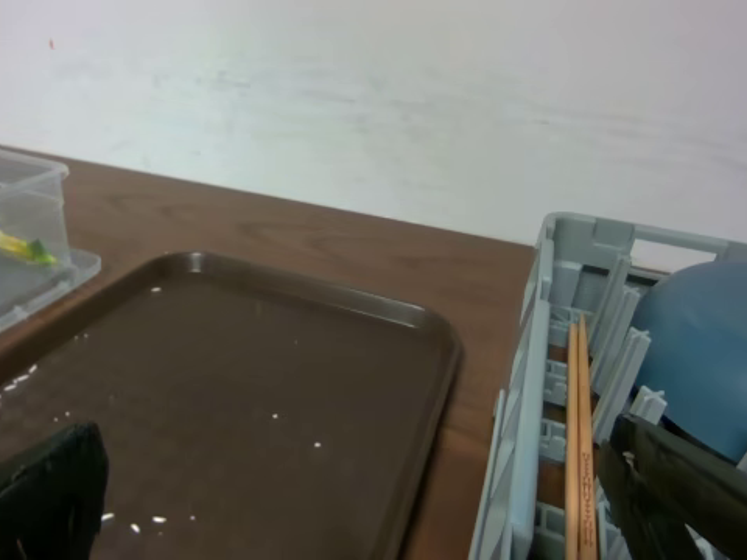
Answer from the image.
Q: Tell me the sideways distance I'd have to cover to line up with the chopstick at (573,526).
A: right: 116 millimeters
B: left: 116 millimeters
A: A
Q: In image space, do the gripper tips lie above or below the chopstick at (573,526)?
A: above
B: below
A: A
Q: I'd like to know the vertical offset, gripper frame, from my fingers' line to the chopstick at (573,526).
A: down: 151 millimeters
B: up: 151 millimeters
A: A
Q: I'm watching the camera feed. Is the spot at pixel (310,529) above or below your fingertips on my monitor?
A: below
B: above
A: A
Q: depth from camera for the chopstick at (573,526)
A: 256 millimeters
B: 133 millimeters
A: A
